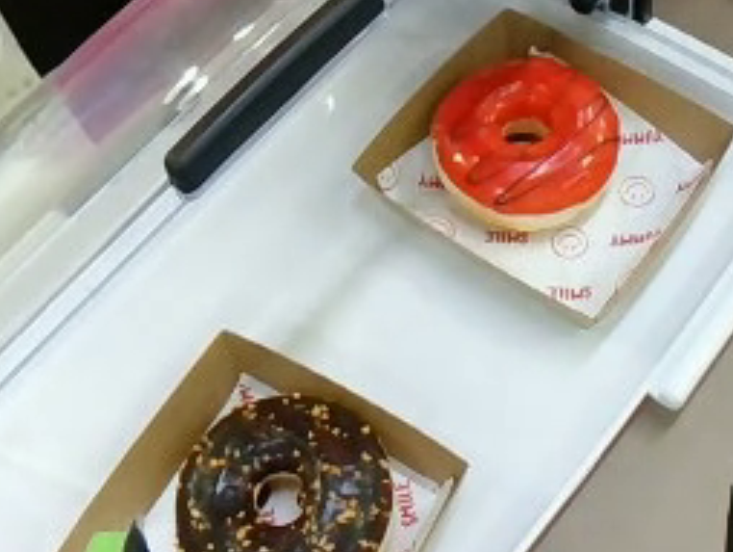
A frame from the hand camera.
Would the red-glazed donut go between two walls 12 cm apart? -> yes
please estimate depth for the red-glazed donut
(in centimetres) No need to be exact. Number only. -> 51
